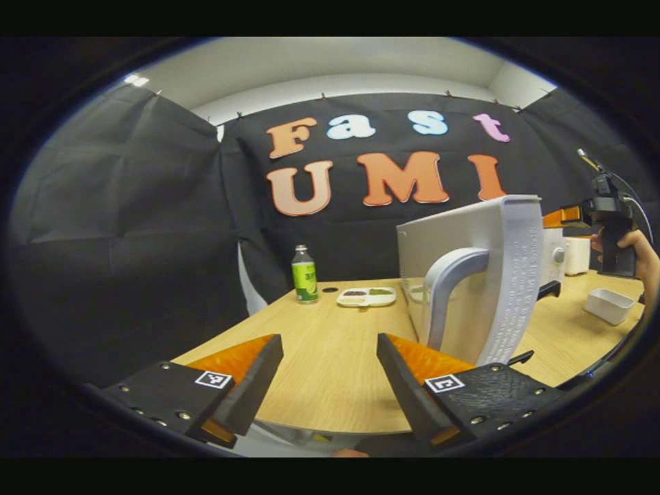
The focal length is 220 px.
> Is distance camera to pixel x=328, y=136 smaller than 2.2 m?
yep
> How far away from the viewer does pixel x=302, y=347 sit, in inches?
14.4 in
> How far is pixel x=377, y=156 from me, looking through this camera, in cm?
89.6 cm
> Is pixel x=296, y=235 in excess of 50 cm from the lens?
yep
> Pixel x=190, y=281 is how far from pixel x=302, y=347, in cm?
67.1 cm
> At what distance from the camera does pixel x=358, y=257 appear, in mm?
957 mm
